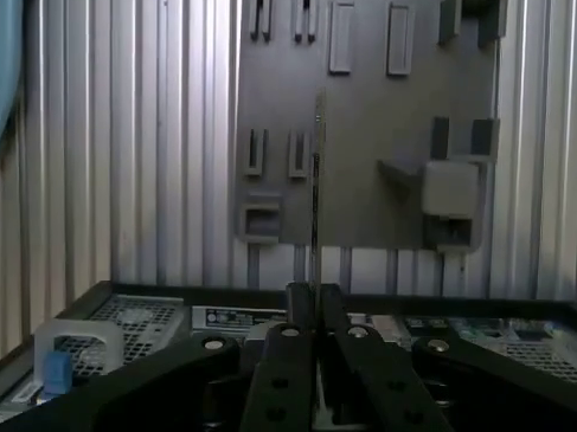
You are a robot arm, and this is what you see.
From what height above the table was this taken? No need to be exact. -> 39 cm.
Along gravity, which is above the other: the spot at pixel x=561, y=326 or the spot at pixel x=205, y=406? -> The spot at pixel x=205, y=406.
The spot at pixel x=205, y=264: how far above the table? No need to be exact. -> 0 cm.
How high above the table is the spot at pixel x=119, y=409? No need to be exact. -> 31 cm.
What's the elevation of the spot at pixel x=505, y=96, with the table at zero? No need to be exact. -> 0 cm.
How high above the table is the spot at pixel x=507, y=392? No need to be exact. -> 31 cm.
